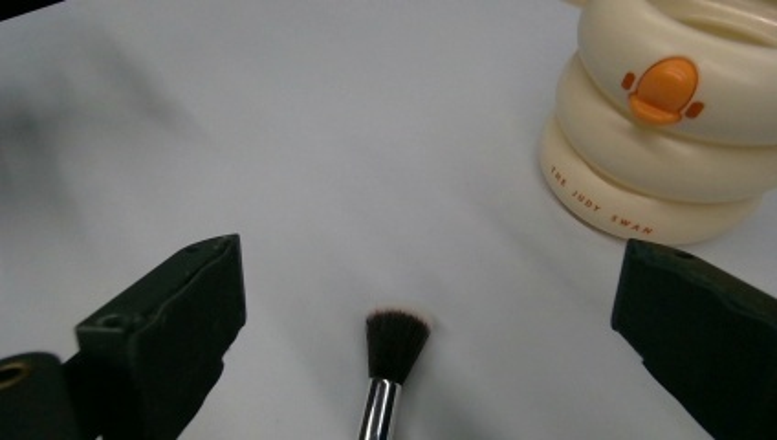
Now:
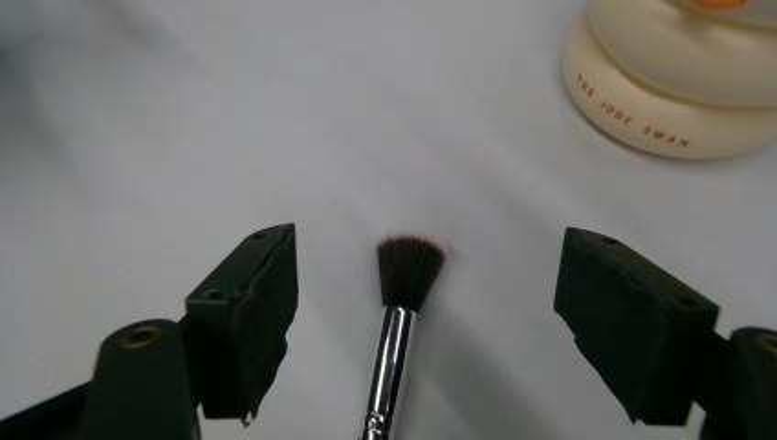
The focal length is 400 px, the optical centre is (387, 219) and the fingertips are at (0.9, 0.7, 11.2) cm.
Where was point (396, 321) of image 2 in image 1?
[381, 393]
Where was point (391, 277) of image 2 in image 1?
[378, 350]
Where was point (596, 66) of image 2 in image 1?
[567, 161]
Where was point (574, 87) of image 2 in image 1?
[549, 176]
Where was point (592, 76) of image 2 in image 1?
[564, 168]
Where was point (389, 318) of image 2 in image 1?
[374, 390]
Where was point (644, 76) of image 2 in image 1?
[608, 172]
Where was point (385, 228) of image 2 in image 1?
[374, 302]
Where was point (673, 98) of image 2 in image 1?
[635, 191]
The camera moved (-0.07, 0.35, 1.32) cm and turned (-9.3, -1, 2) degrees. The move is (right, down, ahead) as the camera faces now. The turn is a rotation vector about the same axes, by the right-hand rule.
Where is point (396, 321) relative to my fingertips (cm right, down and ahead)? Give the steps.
Match in image 1: (381, 393)
Lens distortion: small
Corrected for the turn = (381, 393) rotated by (9.3, 1, -2) degrees = (393, 320)
Disparity in x = 393 - 396 = -3 px, too small to triangulate
Depth by eye ~ 14.9 cm
Right of the camera = (x - centre x) * depth / focal length = (396 - 387) * 14.9 / 400 = 0.3 cm
Down from the camera = (y - centre y) * depth / focal length = (321 - 219) * 14.9 / 400 = 3.8 cm
Offset = (right, down, depth) - fingertips = (0.3, 3.8, 14.9) - (0.9, 0.7, 11.2) = (-0.6, 3.1, 3.7) cm
If I closed now, would that point be between the fingertips? no
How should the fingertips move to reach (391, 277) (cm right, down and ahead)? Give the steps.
Match in image 1: (378, 350)
Lens distortion: small
Corrected for the turn = (378, 350) rotated by (9.3, 1, -2) degrees = (389, 281)
Disparity in y = 281 - 277 = 4 px, too small to triangulate
Depth by eye ~ 15.5 cm
Right of the camera = (x - centre x) * depth / focal length = (391 - 387) * 15.5 / 400 = 0.2 cm
Down from the camera = (y - centre y) * depth / focal length = (277 - 219) * 15.5 / 400 = 2.2 cm
Offset = (right, down, depth) - fingertips = (0.2, 2.2, 15.5) - (0.9, 0.7, 11.2) = (-0.7, 1.5, 4.3) cm
If I closed now, would that point be between the fingertips? no
